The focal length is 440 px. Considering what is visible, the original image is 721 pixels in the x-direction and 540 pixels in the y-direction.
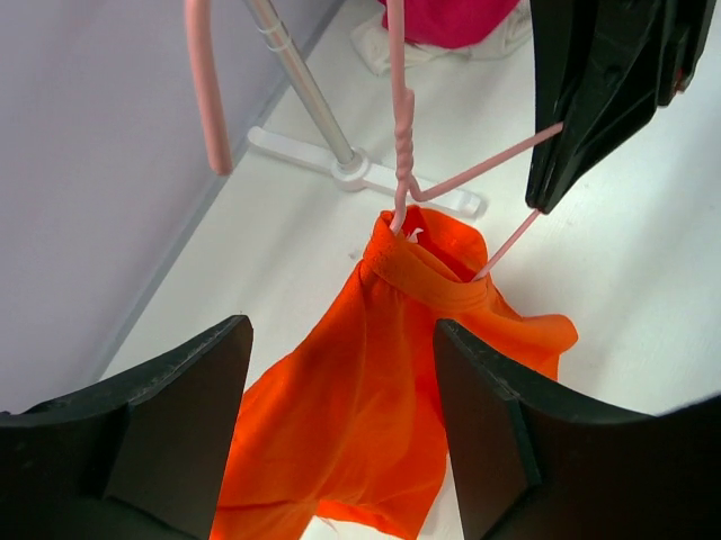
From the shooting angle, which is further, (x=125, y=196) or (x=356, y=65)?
(x=356, y=65)

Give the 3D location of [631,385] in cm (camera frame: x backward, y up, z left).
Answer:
(-47.4, -11.8, -30.0)

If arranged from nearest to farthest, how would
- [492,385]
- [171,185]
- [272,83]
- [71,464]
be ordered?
[71,464]
[492,385]
[171,185]
[272,83]

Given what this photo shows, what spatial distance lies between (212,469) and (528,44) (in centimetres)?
68.3

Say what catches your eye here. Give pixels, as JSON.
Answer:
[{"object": "shirt", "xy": [361, 416]}]

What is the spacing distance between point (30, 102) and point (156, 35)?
0.546 feet

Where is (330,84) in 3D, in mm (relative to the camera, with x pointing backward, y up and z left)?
(-692, 304, 40)

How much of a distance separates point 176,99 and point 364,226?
310 mm

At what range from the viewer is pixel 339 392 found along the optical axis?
0.184 m

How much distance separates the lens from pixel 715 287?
473mm

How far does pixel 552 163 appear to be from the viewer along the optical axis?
0.239 meters

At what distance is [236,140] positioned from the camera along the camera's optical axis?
2.340 ft

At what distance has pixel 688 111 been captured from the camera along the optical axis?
0.526 metres

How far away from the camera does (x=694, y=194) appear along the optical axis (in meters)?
0.502

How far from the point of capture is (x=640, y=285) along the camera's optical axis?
495 millimetres

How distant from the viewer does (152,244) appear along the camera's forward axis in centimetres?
68.0

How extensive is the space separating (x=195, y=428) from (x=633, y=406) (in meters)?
0.509

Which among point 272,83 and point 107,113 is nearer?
point 107,113
